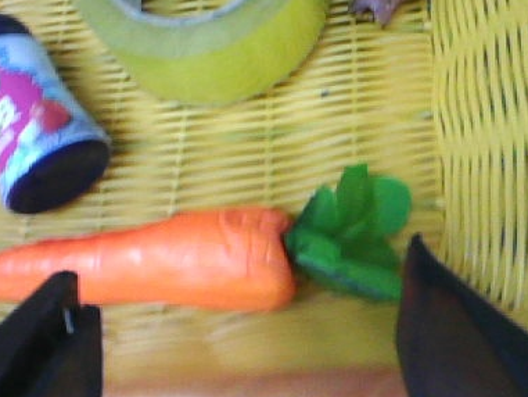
Prompt: Figure out the distance from the fingertips to the can. Give it in centimetres. Return JSON.
Response: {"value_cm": 17}

Prompt: Follow the gripper's pointing line: does it get within 2.5 cm of the carrot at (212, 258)? Return JSON.
Response: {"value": false}

Prompt: In this picture, how far from the camera is the carrot? Give it in centimetres. Return JSON.
Response: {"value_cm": 25}

